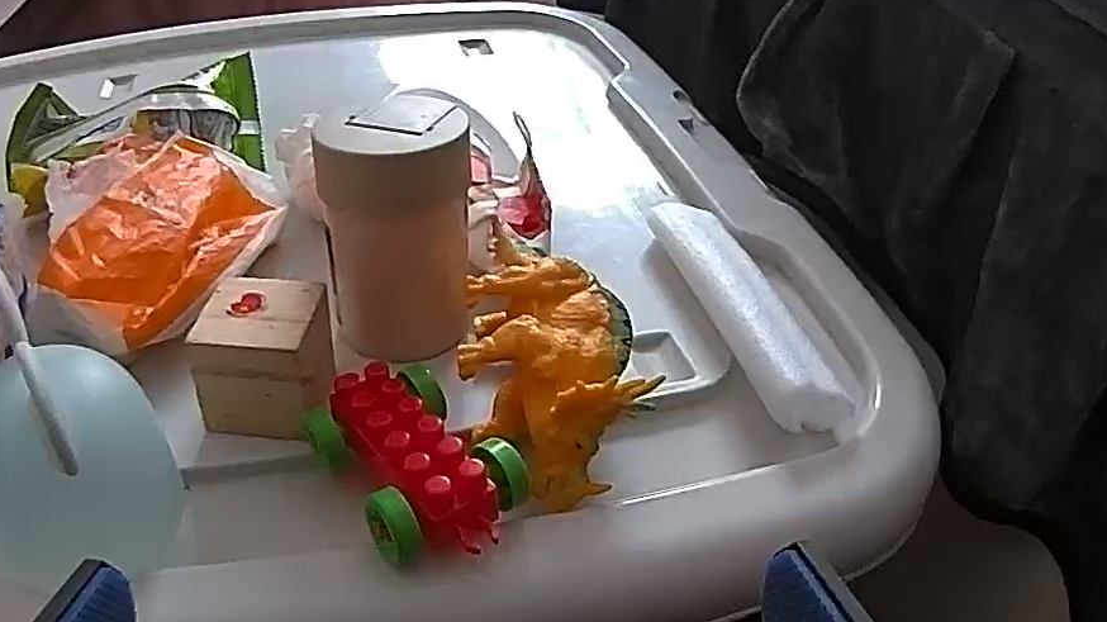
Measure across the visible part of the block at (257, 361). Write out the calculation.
Actual size ≈ 4.8 cm
Endpoints: (251, 436), (265, 279)
Size in the image = √((265 - 251)² + (436 - 279)²) = 158 px
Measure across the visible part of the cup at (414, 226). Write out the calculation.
Actual size ≈ 4.4 cm
Endpoints: (326, 226), (468, 226)
Size in the image = 468 - 326 = 142 px
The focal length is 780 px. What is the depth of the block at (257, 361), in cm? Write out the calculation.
Distance from the camera = focal length × actual size / size in the image = 780 × 4.8 / 158 = 23.7 cm
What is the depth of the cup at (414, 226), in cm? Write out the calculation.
Distance from the camera = focal length × actual size / size in the image = 780 × 4.4 / 142 = 24.2 cm
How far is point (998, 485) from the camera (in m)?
0.235
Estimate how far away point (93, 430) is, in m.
0.179
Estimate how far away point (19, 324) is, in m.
0.180
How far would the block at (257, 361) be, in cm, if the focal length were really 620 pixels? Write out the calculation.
Distance from the camera = focal length × actual size / size in the image = 620 × 4.8 / 158 = 18.8 cm
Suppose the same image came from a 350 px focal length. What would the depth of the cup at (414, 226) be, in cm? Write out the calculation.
Distance from the camera = focal length × actual size / size in the image = 350 × 4.4 / 142 = 10.8 cm
